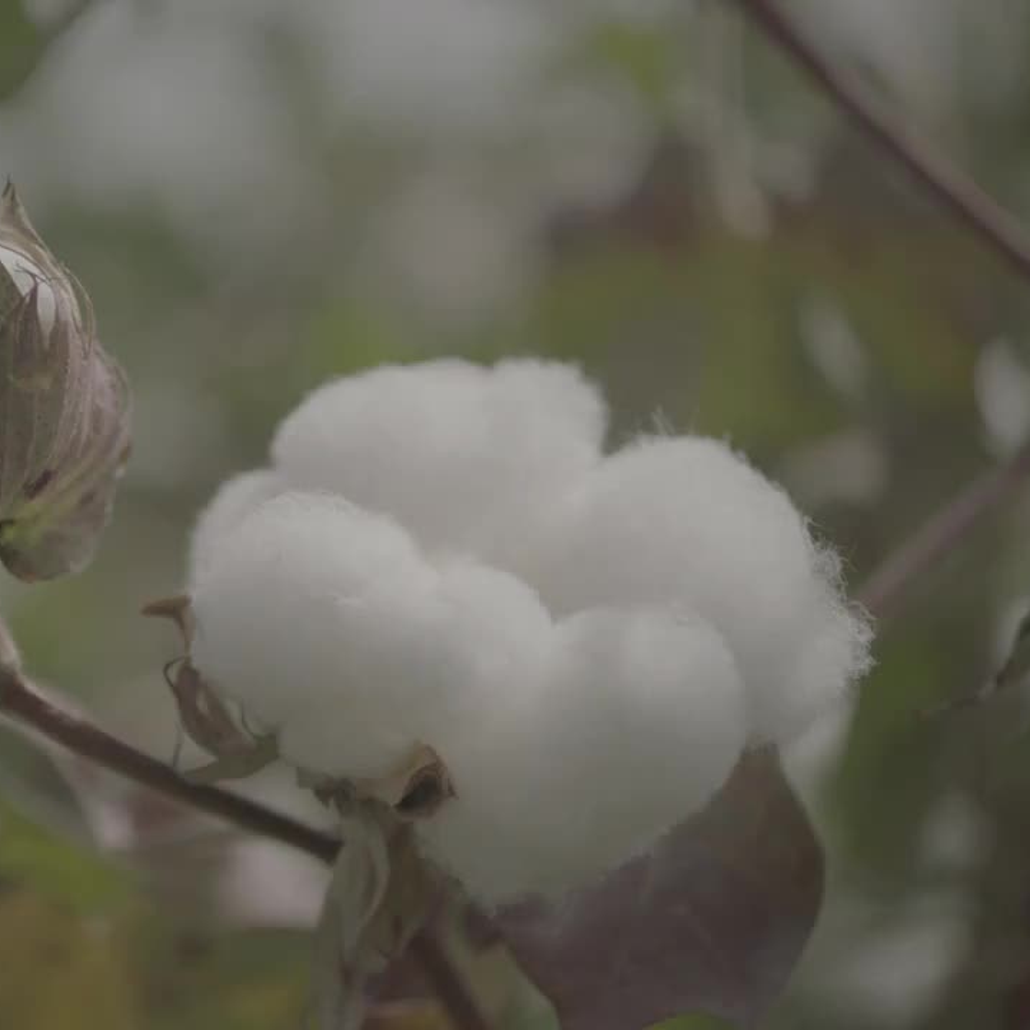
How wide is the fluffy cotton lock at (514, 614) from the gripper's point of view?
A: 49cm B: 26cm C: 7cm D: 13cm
C: 7cm
